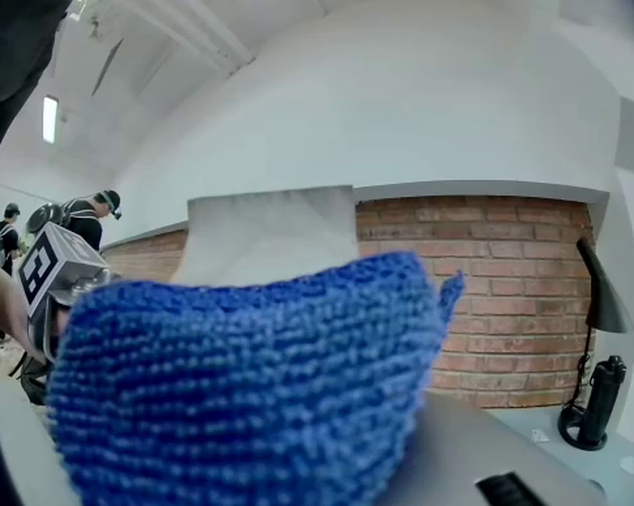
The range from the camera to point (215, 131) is 39.0 inches.
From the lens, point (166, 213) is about 40.8 inches away.
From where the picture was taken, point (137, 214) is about 49.5 inches away.
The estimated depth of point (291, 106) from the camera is 31.3 inches.
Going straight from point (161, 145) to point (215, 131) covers 34.9 inches.
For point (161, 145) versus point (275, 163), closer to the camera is point (275, 163).
